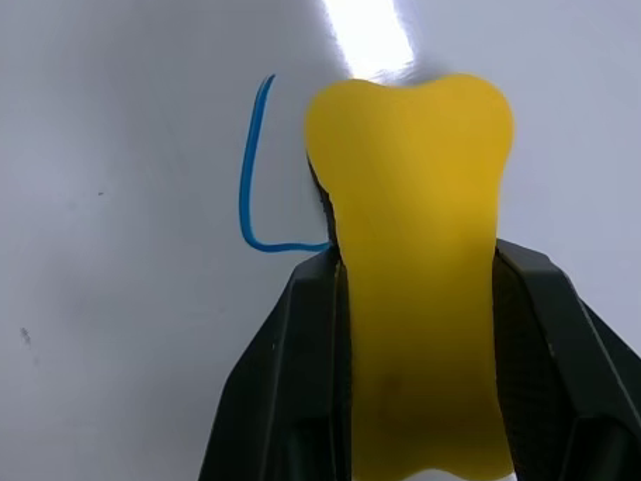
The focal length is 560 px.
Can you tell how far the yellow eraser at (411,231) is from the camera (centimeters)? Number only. 9.0
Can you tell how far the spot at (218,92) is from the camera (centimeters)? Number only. 11.6
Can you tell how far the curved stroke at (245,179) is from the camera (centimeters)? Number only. 11.8
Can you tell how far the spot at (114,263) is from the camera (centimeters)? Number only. 12.0
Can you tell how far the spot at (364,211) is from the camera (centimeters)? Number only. 9.0
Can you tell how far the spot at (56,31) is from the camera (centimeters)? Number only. 11.6
